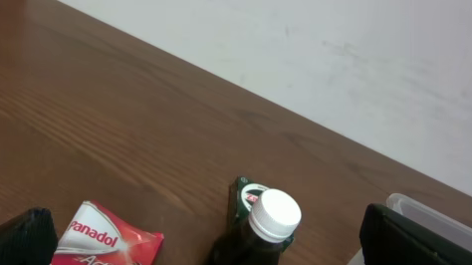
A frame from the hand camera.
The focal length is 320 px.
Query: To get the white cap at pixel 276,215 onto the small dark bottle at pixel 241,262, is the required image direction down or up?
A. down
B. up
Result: A.
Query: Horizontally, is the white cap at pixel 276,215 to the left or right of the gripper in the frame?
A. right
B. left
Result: A.
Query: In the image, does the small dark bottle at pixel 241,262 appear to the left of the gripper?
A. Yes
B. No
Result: B.
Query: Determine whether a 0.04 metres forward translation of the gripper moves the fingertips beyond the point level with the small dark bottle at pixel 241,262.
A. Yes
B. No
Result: B.
